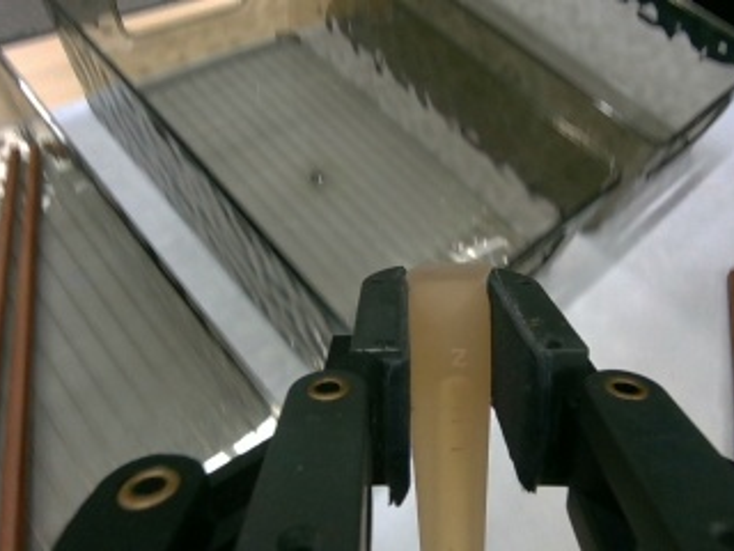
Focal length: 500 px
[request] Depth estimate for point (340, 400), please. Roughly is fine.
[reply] 7 cm
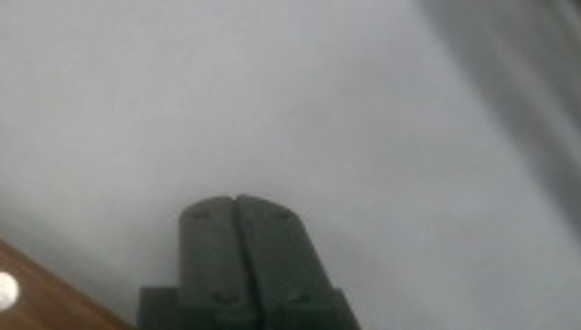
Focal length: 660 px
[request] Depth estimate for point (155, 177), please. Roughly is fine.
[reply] 11 cm
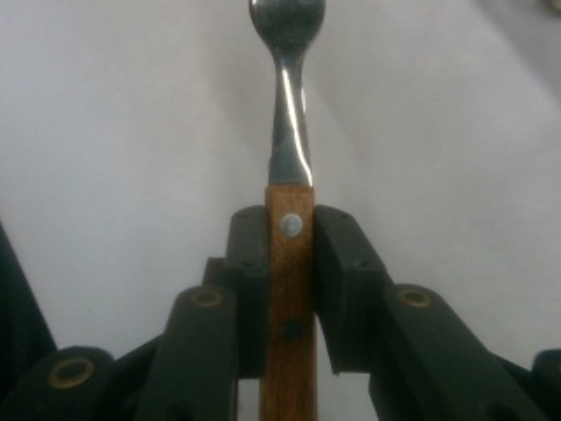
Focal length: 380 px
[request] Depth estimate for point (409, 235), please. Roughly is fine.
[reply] 15 cm
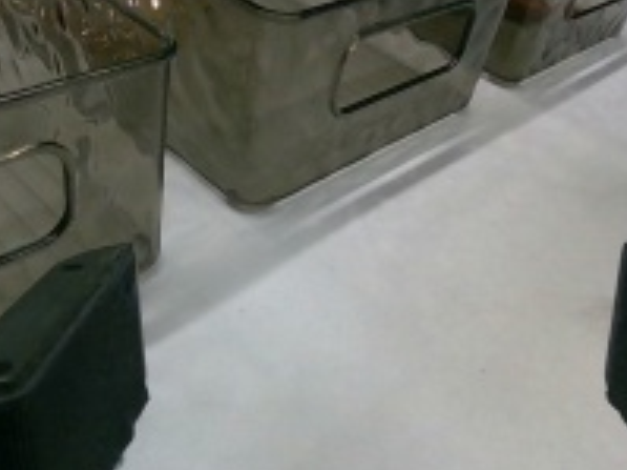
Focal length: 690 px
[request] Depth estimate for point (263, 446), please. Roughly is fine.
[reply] 18 cm
